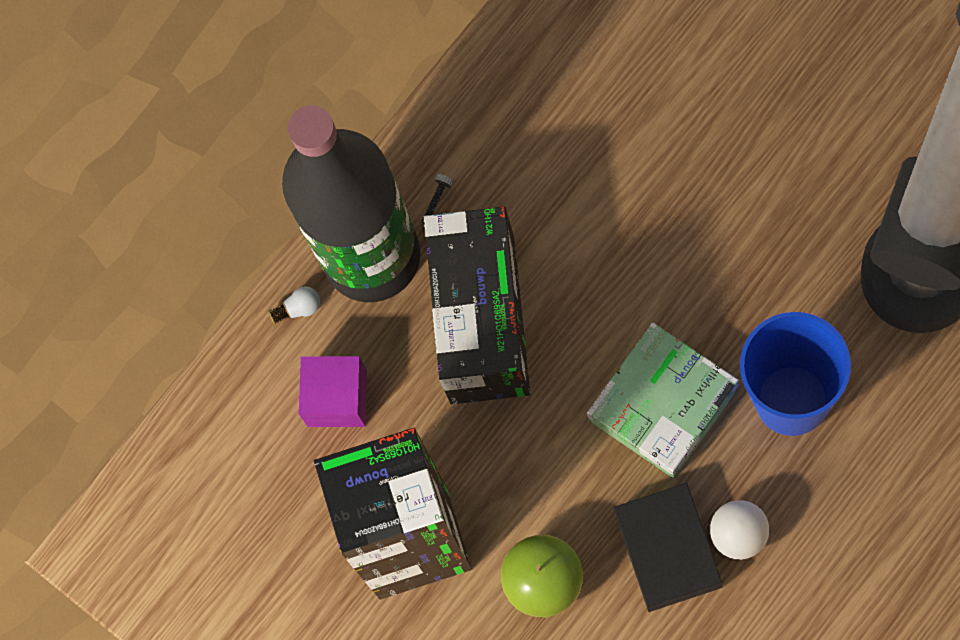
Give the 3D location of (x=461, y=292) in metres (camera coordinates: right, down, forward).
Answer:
(-0.013, -0.020, 1.946)

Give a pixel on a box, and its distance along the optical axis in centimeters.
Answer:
(392, 514), 178.6 centimeters

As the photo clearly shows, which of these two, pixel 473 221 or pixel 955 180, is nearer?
pixel 955 180

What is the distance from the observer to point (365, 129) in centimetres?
294.5

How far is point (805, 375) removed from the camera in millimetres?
1986

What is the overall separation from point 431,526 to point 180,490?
295mm

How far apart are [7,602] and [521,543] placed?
1066 mm

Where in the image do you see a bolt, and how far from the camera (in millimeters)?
(438,193), 2044 millimeters

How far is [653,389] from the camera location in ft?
6.460

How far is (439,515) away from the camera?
1783 millimetres

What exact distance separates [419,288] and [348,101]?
951 millimetres

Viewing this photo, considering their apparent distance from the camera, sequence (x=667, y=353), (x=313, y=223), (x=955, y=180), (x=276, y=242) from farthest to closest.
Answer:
(x=276, y=242)
(x=667, y=353)
(x=313, y=223)
(x=955, y=180)

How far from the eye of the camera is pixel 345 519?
178.8 centimetres

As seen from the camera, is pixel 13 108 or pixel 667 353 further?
pixel 13 108

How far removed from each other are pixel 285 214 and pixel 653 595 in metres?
1.098

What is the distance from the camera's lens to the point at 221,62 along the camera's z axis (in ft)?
9.782

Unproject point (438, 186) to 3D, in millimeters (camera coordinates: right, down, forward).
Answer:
(-32, -102, 2047)

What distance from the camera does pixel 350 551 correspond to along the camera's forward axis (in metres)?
1.786

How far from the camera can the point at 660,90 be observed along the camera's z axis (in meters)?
2.058
